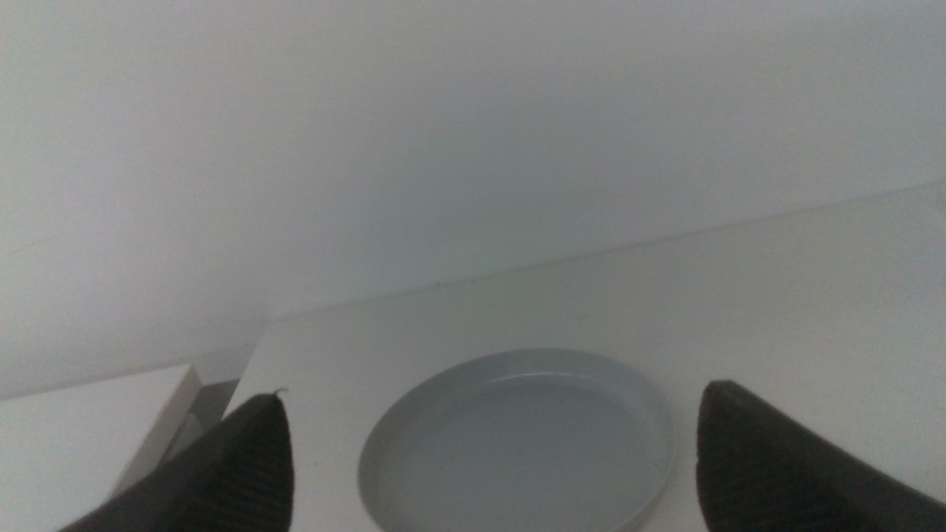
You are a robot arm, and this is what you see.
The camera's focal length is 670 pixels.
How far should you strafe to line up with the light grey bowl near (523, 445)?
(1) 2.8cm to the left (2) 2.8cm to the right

(2) 2.8cm to the right

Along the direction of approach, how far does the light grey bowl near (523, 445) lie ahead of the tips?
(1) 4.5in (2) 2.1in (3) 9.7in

(3) 9.7in

